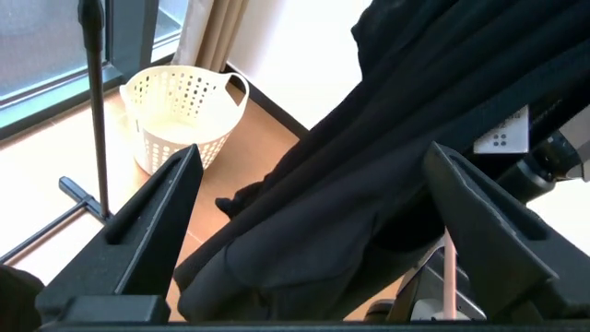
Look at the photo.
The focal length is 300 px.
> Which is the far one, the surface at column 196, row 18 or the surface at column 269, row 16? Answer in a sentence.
Ranking the surface at column 196, row 18 and the surface at column 269, row 16 by depth, the farther comes out as the surface at column 269, row 16.
